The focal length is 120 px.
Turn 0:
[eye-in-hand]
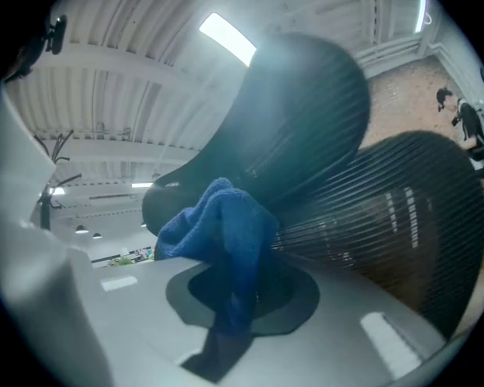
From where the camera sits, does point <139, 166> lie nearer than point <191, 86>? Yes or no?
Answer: No
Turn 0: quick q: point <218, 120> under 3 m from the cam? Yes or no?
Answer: Yes
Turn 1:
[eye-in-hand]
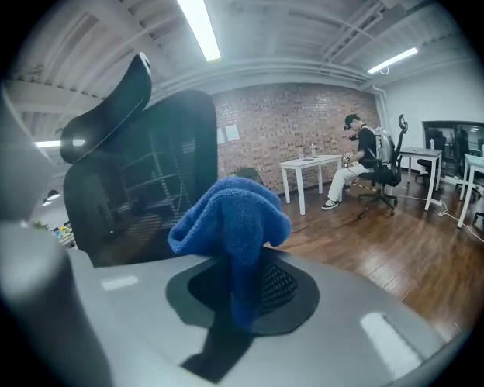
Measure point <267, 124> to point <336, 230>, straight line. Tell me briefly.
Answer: Approximately 2.02 m.
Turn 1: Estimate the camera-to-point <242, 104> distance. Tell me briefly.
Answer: 1.86 m or so.
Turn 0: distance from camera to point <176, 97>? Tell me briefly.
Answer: I'd say 1.36 m.
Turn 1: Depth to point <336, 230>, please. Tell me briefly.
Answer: 1.10 m or so.
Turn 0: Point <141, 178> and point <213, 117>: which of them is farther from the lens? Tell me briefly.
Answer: Point <141, 178> sits farther back.
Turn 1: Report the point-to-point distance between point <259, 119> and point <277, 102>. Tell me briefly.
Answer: I'd say 0.51 m.
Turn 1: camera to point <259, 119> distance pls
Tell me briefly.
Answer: Its depth is about 1.94 m.
